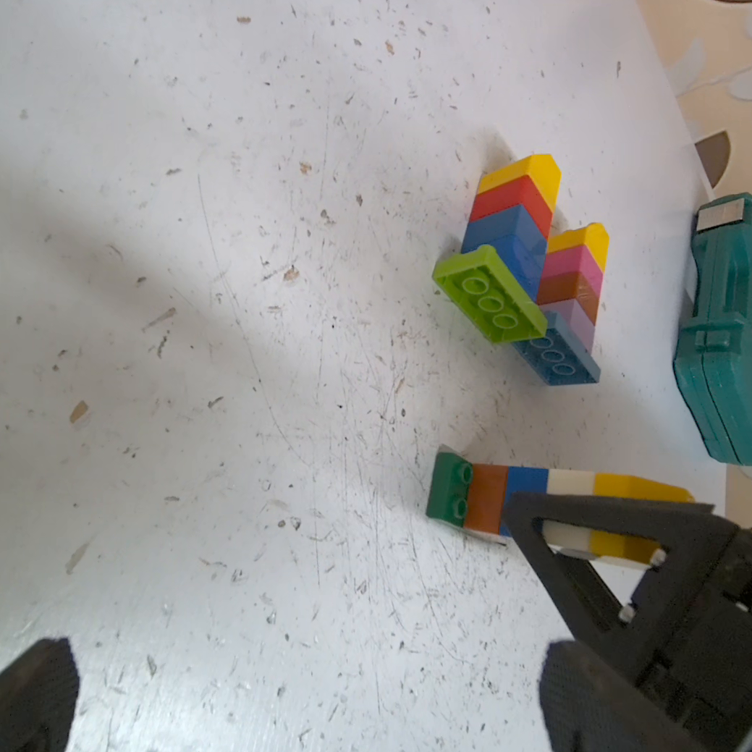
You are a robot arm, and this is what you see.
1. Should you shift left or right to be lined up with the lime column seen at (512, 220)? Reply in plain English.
To bring the tool in line with the lime column seen at (512, 220), nudge it right.
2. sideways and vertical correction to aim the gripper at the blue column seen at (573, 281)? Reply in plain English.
For the TCP to aim directly at the blue column seen at (573, 281), the required in-plane correction is 6.3 in right and 0.5 in up.
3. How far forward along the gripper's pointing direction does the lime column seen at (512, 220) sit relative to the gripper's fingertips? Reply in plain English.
Measured along the approach axis, the fingertips are short of the lime column seen at (512, 220) by 7.9 in.
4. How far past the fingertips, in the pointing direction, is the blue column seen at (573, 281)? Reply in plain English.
To be level with the blue column seen at (573, 281), the gripper must still advance 8.9 in.
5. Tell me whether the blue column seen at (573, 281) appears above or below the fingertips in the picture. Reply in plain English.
In the picture, the blue column seen at (573, 281) is above the fingertips.
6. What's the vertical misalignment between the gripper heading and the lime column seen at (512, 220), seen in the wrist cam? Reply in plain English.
In the eye-in-hand camera, the up/down gap between the gripper's aim and the lime column seen at (512, 220) is 1.9 in up.
